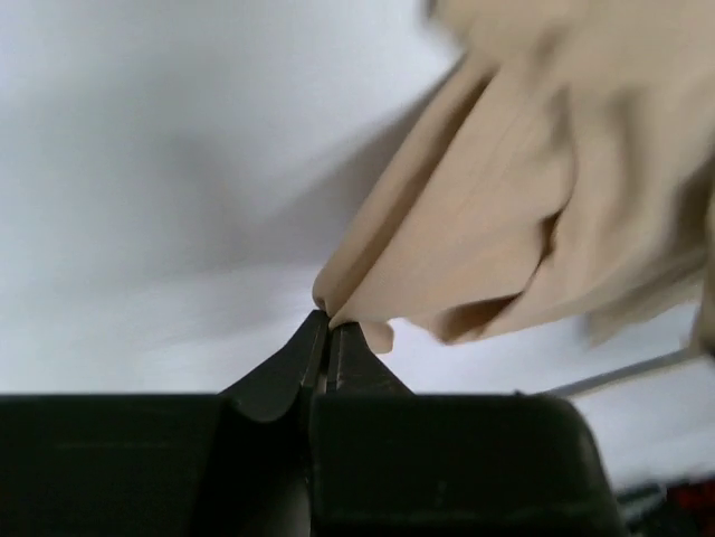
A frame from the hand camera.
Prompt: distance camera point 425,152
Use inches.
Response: 6.3 in

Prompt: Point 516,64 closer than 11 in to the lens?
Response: yes

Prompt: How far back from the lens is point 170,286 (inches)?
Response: 7.5 in

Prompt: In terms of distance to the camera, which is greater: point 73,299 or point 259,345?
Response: point 259,345

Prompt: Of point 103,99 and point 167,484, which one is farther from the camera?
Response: point 103,99

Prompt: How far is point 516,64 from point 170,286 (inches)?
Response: 6.4 in

